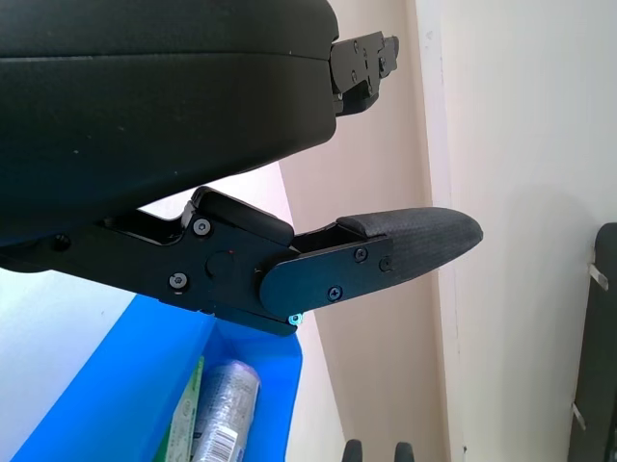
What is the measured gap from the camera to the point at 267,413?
0.315 metres

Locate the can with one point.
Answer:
(225,410)

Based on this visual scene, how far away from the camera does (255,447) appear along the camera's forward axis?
11.49 inches

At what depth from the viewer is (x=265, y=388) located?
33.4cm

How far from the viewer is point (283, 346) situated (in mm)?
356

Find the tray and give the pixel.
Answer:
[124,385]

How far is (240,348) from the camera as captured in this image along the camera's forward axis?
14.03 inches

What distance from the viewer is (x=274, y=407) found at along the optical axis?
32.0 cm

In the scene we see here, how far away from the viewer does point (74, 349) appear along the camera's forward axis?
19.3 cm
